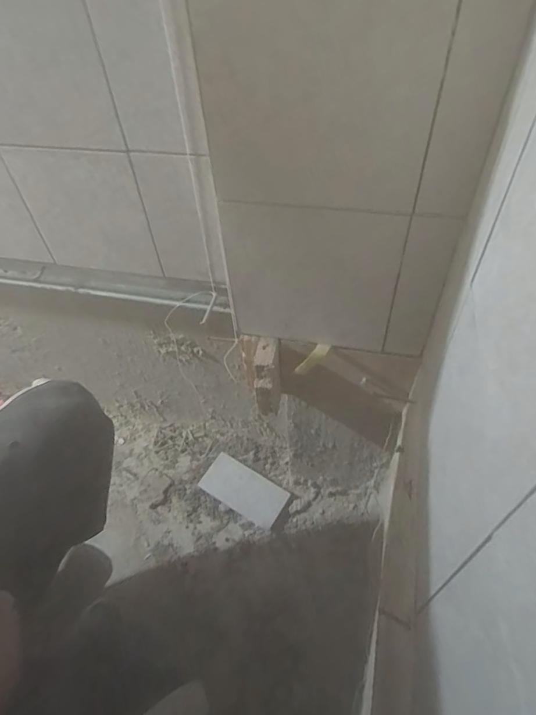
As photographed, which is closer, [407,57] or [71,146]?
[407,57]

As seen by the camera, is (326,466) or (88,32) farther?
(326,466)

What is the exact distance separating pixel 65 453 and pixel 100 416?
0.050 m

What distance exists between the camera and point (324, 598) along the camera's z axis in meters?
0.607

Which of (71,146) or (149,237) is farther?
(149,237)

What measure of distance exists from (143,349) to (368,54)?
1.675ft

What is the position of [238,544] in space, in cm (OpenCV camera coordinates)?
(-4.7, 29.2, 66.9)

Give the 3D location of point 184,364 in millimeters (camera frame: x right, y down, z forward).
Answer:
(-128, 11, 659)

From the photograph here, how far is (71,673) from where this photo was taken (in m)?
0.582

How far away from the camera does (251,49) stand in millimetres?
252

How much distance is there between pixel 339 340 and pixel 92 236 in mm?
303

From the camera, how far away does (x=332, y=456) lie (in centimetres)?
61.8

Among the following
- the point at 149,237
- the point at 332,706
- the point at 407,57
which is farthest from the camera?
the point at 332,706

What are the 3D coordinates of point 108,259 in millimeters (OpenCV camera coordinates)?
(-188, -115, 504)

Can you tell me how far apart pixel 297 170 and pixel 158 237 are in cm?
21.0

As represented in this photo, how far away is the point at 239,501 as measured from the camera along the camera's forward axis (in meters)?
0.706

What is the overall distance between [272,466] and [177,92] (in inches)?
22.58

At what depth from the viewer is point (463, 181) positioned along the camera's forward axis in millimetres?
281

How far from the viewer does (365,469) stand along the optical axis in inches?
24.62

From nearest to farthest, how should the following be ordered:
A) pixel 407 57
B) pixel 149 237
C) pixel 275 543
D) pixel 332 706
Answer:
pixel 407 57 → pixel 149 237 → pixel 332 706 → pixel 275 543

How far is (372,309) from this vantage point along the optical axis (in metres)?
0.380

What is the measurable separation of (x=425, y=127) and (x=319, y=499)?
1.884 feet

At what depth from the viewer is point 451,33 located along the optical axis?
8.95 inches
